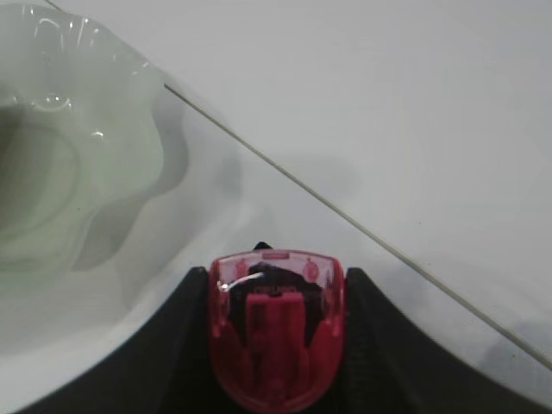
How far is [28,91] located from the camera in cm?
30.8

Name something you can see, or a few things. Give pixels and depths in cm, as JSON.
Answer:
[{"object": "translucent red pencil sharpener", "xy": [276, 333], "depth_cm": 11.3}]

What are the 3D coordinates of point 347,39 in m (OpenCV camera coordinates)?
(0.063, -0.137, 0.384)

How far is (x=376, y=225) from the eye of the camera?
28.5 cm

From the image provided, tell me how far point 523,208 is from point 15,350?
0.33 metres

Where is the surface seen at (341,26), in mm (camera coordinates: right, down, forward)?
(59, -152, 394)

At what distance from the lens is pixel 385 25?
39.9 centimetres

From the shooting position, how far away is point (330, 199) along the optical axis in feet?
0.96

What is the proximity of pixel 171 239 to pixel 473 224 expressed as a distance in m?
0.20

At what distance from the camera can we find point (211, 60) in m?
0.36

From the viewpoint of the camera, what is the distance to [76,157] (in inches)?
11.51

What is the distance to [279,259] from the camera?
123 mm

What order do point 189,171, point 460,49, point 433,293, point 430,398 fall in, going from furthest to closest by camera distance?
1. point 460,49
2. point 189,171
3. point 433,293
4. point 430,398

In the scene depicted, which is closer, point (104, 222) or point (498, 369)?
point (498, 369)

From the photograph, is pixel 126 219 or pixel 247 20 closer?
pixel 126 219

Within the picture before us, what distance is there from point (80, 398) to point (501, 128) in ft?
1.16

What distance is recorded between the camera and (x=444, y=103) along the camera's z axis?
1.147ft

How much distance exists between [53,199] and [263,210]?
135 millimetres
